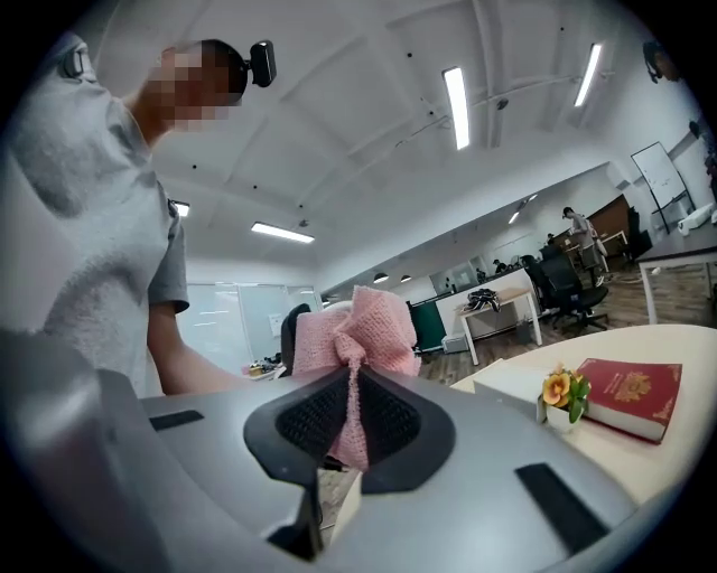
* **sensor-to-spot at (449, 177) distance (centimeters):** 287
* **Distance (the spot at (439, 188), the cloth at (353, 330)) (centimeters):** 384
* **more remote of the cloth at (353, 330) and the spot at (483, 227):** spot at (483, 227)
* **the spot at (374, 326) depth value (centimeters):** 12
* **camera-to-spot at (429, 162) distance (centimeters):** 297
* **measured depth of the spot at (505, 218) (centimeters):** 407
